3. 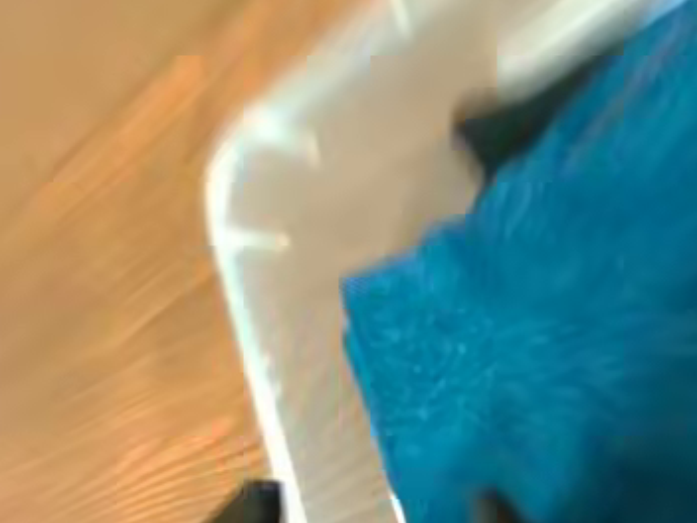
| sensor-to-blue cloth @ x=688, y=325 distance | 11.2 centimetres |
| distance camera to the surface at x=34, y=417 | 56.6 centimetres |
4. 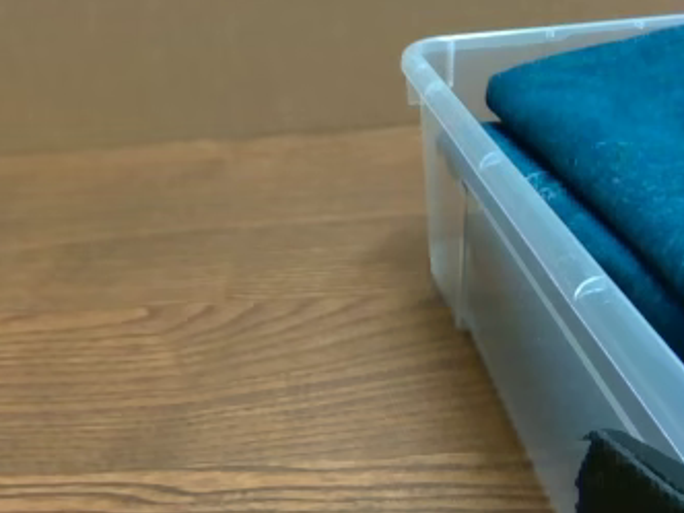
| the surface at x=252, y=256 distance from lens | 44.1 centimetres |
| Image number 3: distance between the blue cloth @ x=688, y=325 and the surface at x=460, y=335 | 4.7 centimetres |
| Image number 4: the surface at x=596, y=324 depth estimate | 18.2 centimetres |
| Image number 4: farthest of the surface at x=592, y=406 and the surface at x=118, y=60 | The surface at x=118, y=60 |
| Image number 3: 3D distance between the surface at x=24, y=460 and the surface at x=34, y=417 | 4.2 centimetres |
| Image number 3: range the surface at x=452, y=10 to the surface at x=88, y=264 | 38.0 centimetres |
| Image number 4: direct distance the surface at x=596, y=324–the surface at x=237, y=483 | 17.7 centimetres |
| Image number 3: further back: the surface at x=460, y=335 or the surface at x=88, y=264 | The surface at x=88, y=264 |
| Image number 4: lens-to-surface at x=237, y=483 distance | 29.4 centimetres |
